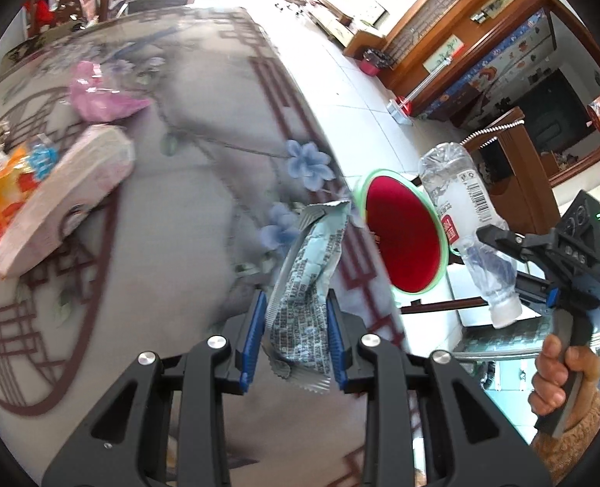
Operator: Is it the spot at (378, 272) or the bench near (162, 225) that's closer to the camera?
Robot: The bench near (162, 225)
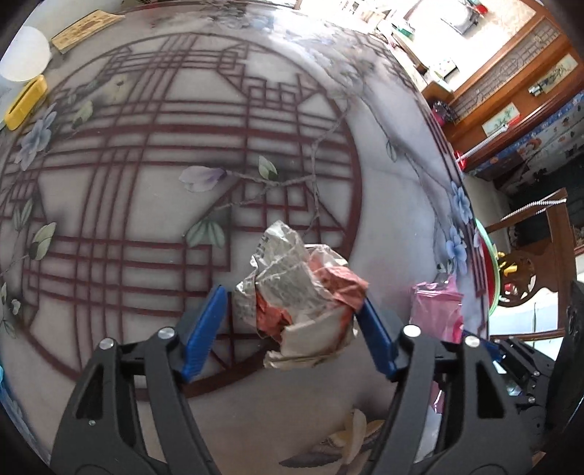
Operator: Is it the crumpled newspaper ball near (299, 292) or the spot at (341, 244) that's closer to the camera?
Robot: The crumpled newspaper ball near (299, 292)
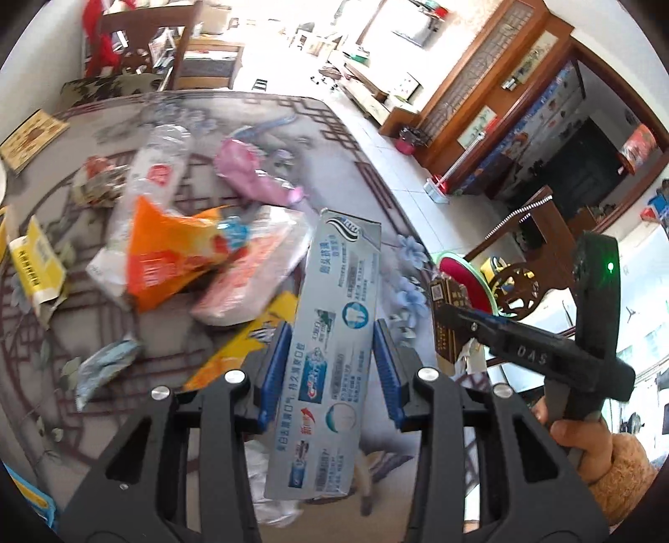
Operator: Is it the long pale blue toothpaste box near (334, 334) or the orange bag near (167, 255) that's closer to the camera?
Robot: The long pale blue toothpaste box
